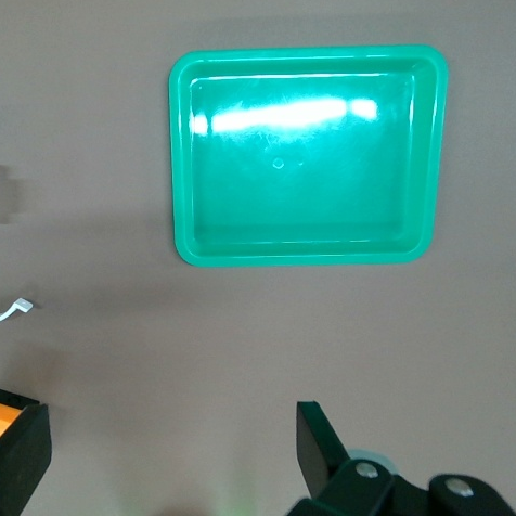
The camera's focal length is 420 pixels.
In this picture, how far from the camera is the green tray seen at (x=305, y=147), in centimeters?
54.1cm

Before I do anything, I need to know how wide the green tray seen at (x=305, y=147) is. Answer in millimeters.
331mm

